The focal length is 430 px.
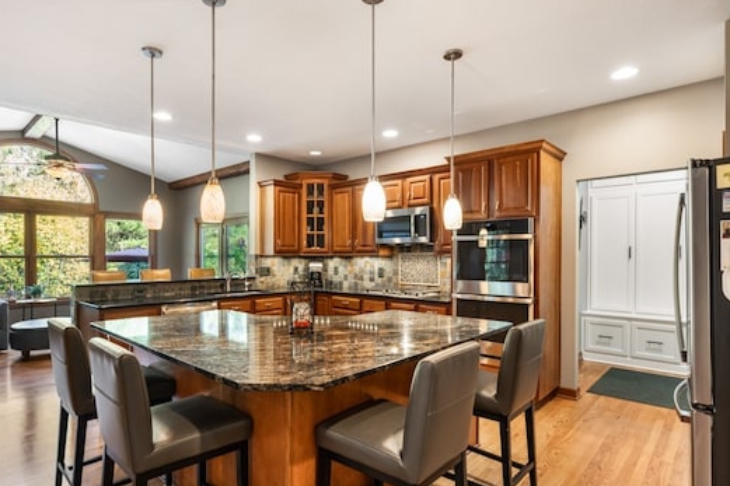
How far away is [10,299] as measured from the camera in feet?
20.5

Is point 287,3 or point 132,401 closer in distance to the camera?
point 132,401

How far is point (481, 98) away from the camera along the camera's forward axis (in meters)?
3.83

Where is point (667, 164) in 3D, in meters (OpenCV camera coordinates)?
(2.42, -0.62, 3.64)

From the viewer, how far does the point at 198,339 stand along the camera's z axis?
2118mm

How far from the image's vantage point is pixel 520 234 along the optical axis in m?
3.87

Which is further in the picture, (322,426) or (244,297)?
(244,297)

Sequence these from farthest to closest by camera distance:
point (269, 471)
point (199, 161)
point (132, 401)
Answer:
1. point (199, 161)
2. point (269, 471)
3. point (132, 401)

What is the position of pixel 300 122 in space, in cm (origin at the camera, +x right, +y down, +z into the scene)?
(-68, -124, 445)

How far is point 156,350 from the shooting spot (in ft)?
6.06

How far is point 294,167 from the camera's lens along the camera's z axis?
6.22m

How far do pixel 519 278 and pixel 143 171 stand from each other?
736cm

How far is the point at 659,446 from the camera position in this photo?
3.09 metres

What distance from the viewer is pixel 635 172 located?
378 centimetres

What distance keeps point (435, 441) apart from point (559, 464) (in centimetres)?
175

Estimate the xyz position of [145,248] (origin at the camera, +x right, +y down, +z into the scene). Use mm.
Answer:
(-4437, 118, 8362)

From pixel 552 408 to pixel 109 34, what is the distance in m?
4.39

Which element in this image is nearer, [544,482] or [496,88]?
[544,482]

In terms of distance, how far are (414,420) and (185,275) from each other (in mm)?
8272

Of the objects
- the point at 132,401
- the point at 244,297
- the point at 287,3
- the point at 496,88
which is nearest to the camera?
the point at 132,401

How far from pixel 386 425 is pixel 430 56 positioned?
8.01ft

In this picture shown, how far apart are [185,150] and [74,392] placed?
220 inches

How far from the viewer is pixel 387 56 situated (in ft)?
9.87
